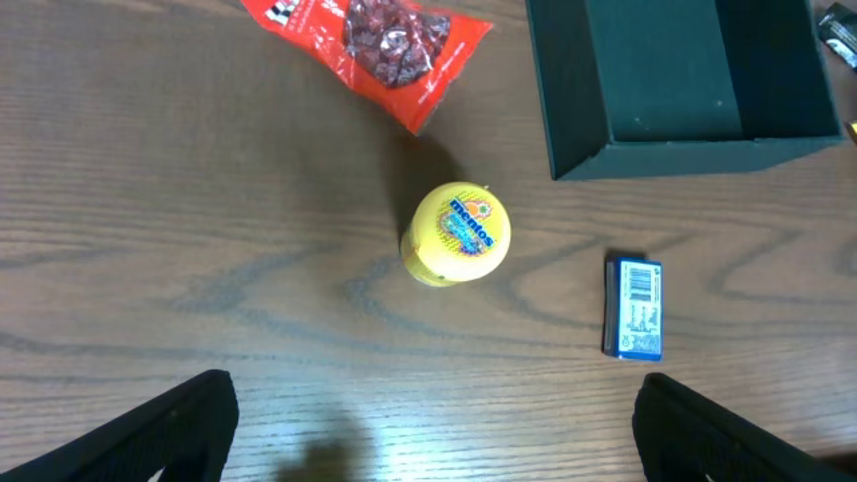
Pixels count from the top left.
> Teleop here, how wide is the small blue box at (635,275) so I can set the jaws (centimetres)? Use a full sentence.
To grasp the small blue box at (635,275), the gripper must open about 4.1 centimeters.
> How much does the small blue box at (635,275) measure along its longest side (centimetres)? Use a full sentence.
A ruler laid along the small blue box at (635,275) would read about 7.5 centimeters.
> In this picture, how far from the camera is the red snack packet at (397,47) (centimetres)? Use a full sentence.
The z-distance from the camera to the red snack packet at (397,47) is 31.9 centimeters.
